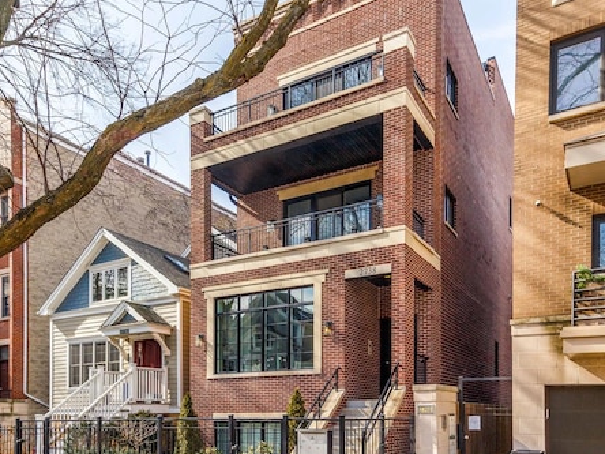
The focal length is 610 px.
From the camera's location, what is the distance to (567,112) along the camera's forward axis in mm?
11216

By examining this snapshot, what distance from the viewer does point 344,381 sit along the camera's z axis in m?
13.5

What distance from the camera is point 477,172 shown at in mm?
19614

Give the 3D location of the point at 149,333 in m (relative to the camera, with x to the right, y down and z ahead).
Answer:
(-4.45, 3.08, 17.70)

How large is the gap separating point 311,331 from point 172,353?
5.48m

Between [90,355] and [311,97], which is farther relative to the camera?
[90,355]

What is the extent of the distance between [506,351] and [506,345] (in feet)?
0.64

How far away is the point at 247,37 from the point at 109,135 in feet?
5.73

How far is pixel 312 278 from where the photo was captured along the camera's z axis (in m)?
14.2

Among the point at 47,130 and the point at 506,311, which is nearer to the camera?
the point at 47,130

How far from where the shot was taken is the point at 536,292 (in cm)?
1122

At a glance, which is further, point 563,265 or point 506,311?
point 506,311

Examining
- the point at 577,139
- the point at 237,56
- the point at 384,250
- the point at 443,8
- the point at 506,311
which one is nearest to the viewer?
the point at 237,56

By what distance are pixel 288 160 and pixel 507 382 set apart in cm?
1164

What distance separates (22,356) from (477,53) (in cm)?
1893

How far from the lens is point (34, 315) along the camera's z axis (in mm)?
22100

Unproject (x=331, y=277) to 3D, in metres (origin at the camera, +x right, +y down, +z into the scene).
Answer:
(0.65, 1.13, 13.90)

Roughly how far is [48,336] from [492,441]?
15.8 meters

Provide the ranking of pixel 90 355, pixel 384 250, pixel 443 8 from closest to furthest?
pixel 384 250
pixel 443 8
pixel 90 355

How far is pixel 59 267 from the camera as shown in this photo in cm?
2336

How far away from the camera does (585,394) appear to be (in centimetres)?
1063

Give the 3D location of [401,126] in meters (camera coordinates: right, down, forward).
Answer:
(2.13, -2.19, 13.35)

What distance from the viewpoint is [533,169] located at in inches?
455
